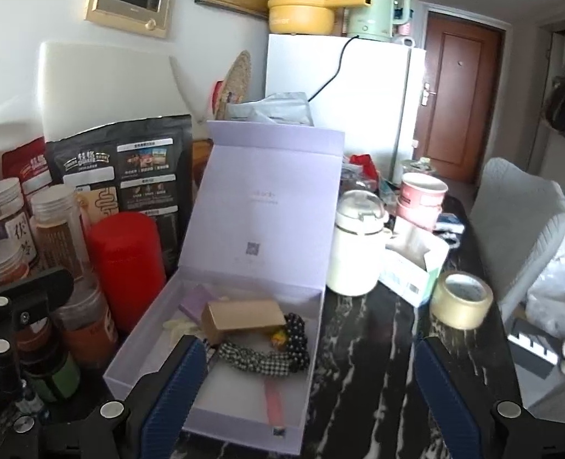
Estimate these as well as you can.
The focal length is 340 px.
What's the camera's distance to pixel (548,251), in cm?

46.6 cm

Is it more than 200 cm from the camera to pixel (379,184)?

no

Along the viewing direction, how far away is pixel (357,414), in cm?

34.4 cm

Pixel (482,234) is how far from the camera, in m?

0.770 m

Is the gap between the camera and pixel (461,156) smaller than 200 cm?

no

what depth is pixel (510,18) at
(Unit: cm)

237.3 cm

